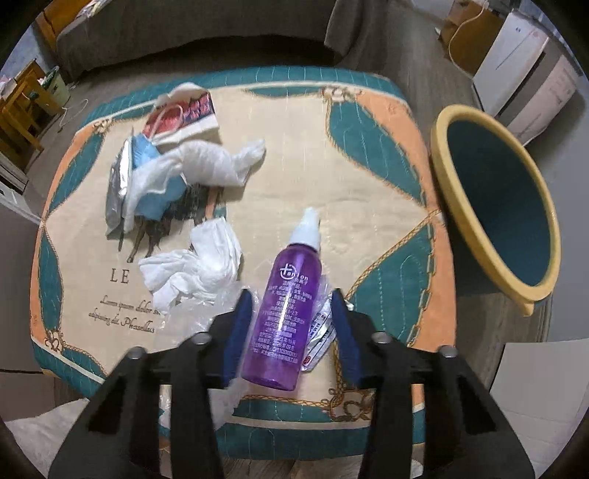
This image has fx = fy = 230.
Depth reading at pixel <346, 278>? Tell me briefly.
Its depth is about 15.8 cm.
Can you tell me whether the purple spray bottle at <282, 313> or the small printed sachet at <318, 332> is closer to the camera? Tell me briefly.
The purple spray bottle is closest.
What's the distance from my viewpoint to the rug at <368, 177>? Tell me briefly.
18.2 cm or so.
Distance from camera to the crumpled tissue at <199, 265>: does it exceed 36 cm?
Nope
Please estimate how far the crumpled tissue at <199, 265> lies from pixel <368, 189>. Tell me briefly.
Just about 14.7 cm.
depth of pixel <228, 285>
Tell me briefly.
15.3 cm.
What's the camera depth reading for pixel <321, 357>? Tell me briefly.
14.1 cm.
Taking depth into account, what's the distance between the small printed sachet at <318, 332> and the rug at <368, 177>? Tell me briefly.
They're about 13.1 cm apart.
